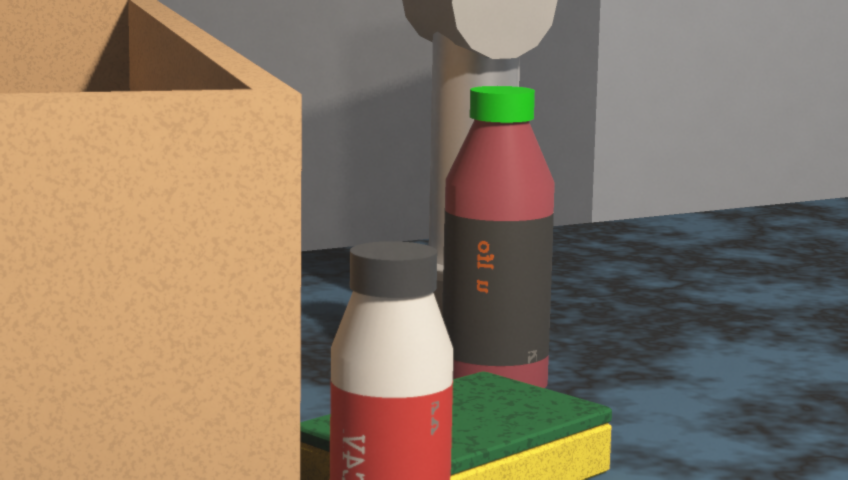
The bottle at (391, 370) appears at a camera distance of 59.8 cm.
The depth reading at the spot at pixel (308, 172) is 384.9 cm.
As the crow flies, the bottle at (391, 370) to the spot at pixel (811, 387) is 32.6 cm.
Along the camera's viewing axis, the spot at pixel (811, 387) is 85.6 cm out.
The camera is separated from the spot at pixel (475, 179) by 81.4 cm.
